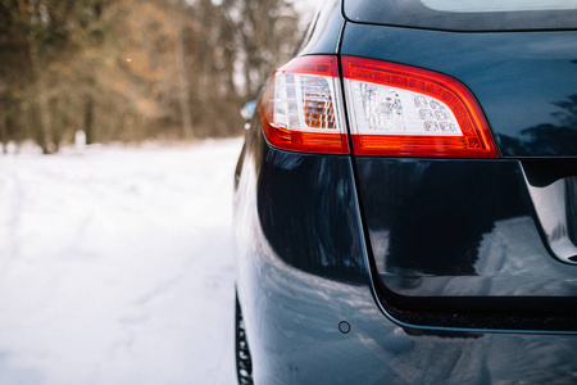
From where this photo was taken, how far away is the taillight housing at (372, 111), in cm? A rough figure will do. 119
